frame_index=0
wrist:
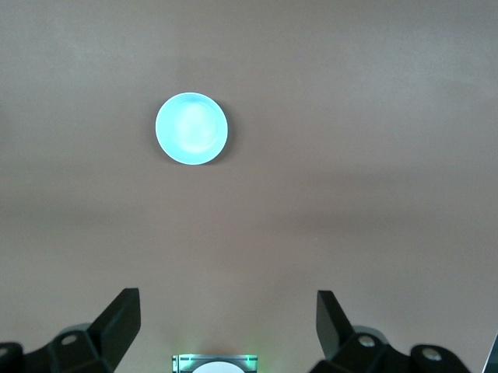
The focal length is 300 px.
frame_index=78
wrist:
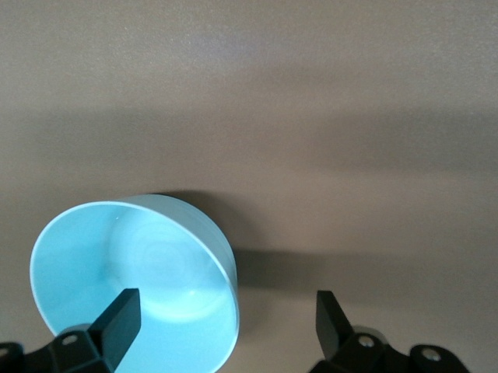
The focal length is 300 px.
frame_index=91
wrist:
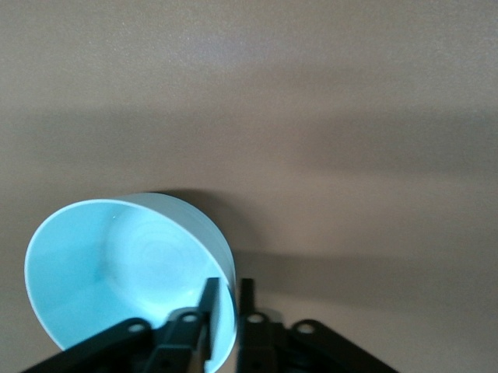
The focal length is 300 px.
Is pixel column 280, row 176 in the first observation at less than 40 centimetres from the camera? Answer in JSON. {"answer": false}
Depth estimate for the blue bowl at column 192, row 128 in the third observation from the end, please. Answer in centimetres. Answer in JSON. {"answer_cm": 54.4}
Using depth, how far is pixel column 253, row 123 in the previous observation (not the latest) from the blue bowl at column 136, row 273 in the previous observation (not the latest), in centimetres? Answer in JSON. {"answer_cm": 13.0}
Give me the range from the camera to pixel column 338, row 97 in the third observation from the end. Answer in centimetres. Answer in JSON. {"answer_cm": 54.3}
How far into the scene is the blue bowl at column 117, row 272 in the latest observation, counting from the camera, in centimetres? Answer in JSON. {"answer_cm": 20.2}
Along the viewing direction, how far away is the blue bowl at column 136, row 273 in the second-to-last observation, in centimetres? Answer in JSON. {"answer_cm": 20.6}
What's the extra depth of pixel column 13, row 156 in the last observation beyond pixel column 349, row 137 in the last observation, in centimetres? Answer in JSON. {"answer_cm": 3.9}
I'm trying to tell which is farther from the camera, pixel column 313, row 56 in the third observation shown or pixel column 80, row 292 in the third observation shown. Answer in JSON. {"answer": "pixel column 80, row 292 in the third observation shown"}
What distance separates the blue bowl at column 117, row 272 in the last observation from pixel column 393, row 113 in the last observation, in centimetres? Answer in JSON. {"answer_cm": 19.4}
